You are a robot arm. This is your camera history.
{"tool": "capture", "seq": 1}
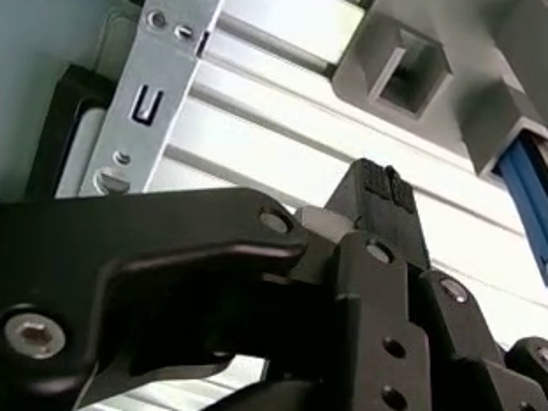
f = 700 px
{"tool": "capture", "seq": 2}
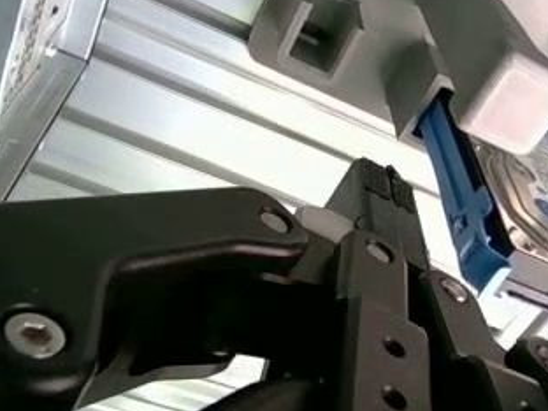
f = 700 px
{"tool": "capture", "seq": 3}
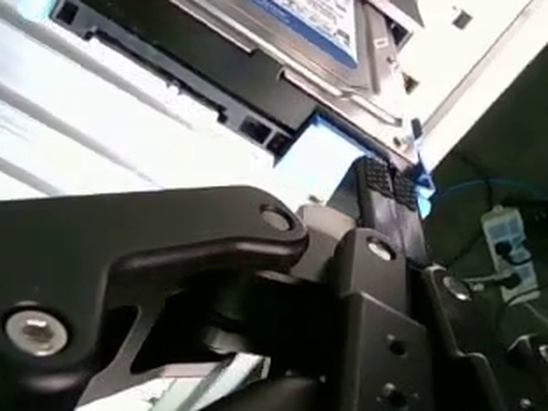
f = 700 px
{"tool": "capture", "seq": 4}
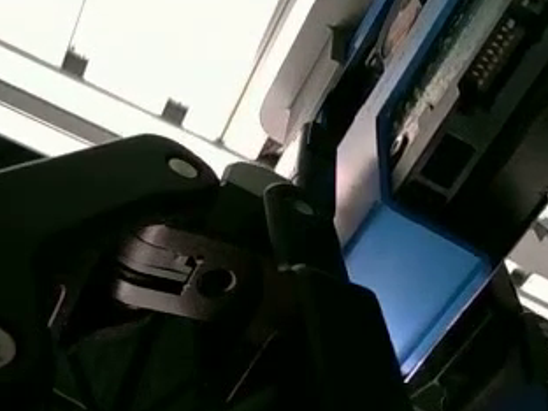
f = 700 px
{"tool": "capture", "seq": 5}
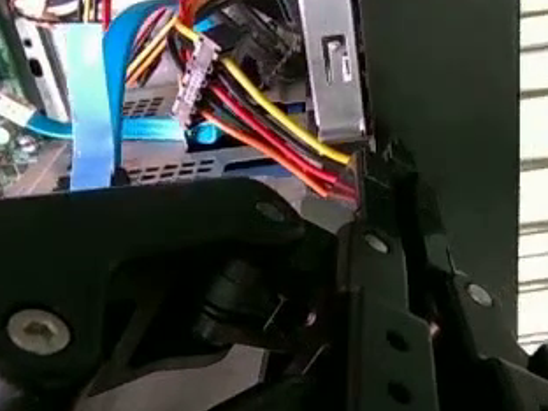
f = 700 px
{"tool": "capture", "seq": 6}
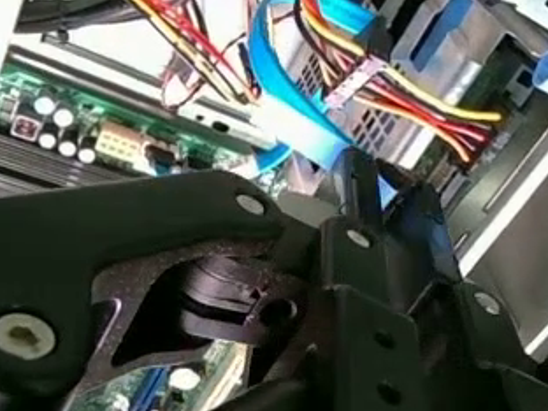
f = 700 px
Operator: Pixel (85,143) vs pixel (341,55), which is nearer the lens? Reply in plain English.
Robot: Closer: pixel (341,55)
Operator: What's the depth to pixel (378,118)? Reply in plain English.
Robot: Depth: 24.1 cm.
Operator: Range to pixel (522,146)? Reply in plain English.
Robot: 21.1 cm, roughly.
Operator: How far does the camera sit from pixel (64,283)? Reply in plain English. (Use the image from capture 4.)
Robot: About 9.2 cm.
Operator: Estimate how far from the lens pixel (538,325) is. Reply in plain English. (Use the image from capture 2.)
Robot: It's about 45.4 cm away.
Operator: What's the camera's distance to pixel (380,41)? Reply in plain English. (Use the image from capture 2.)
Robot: About 34.7 cm.
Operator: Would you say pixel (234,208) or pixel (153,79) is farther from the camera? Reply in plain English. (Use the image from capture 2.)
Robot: Pixel (153,79) is deeper.
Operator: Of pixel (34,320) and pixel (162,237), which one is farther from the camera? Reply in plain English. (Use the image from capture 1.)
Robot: The farther one is pixel (162,237).
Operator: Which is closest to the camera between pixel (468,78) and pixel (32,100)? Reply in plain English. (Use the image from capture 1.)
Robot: Going with pixel (32,100).
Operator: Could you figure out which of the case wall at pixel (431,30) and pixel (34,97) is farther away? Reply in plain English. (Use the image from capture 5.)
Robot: Pixel (34,97) is the more distant one.
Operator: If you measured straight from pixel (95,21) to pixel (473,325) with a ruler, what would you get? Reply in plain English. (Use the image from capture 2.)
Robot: Best guess: 27.3 cm.
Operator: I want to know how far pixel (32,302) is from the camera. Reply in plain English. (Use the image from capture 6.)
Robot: Pixel (32,302) sits about 7.5 cm away.
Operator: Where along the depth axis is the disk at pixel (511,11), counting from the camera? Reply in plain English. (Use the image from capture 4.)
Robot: It's about 9.8 cm away.
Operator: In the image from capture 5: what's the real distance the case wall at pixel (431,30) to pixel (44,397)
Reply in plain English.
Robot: It's about 12.3 cm.
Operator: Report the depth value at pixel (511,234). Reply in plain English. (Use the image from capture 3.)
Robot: Its depth is about 133.8 cm.
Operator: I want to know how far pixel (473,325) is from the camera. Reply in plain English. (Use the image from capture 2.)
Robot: Pixel (473,325) sits about 11.7 cm away.
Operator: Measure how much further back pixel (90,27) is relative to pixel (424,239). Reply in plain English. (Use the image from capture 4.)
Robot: Just about 15.2 cm.
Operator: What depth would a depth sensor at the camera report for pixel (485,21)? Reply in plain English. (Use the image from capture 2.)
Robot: Roughly 23.8 cm from the viewpoint.
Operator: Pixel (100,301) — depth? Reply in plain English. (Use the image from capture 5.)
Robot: Around 8.1 cm.
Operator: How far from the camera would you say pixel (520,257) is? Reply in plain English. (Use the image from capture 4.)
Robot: Somewhere near 27.9 cm.
